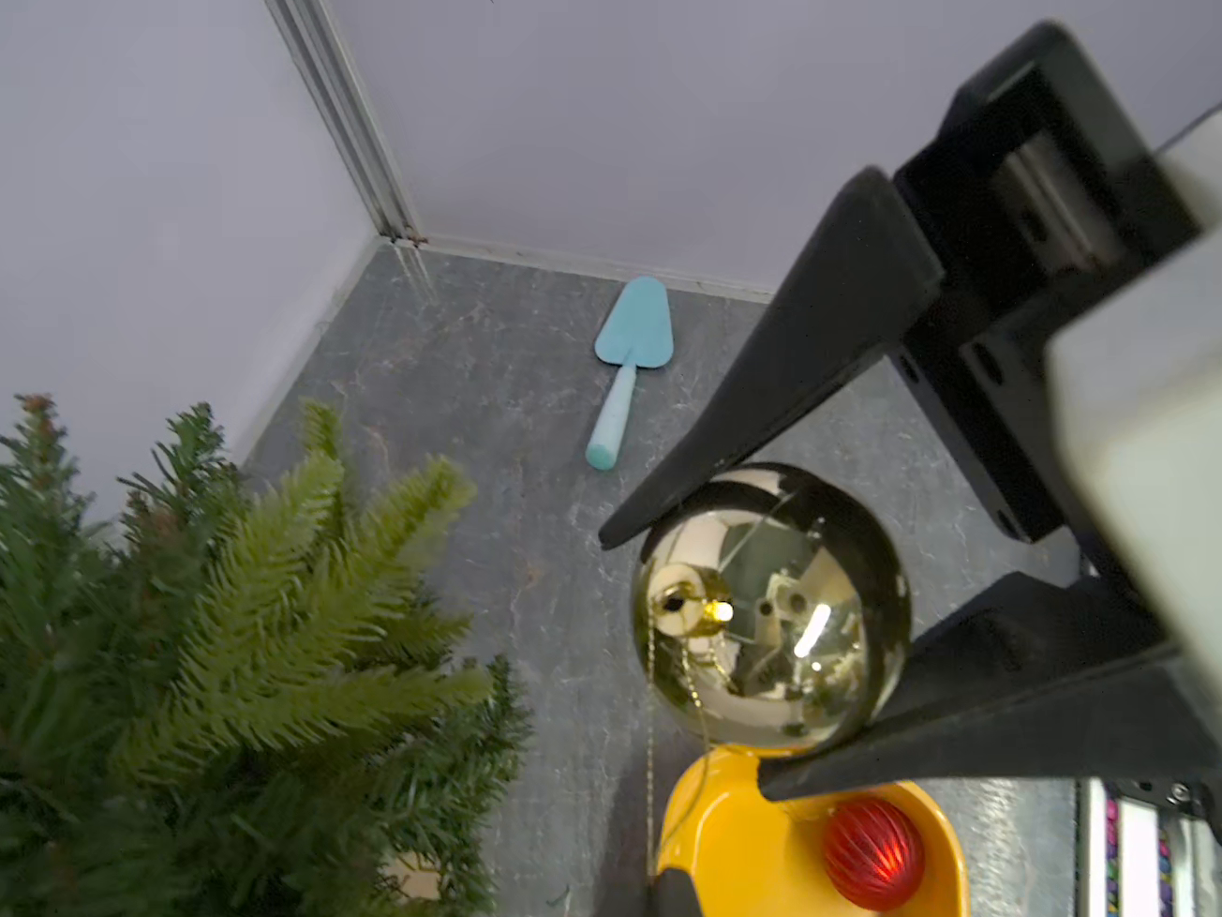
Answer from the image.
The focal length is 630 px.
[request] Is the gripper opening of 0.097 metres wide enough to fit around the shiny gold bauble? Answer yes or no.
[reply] yes
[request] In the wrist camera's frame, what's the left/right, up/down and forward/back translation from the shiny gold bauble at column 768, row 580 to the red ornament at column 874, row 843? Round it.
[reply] right 0.12 metres, then down 0.15 metres, then forward 0.26 metres
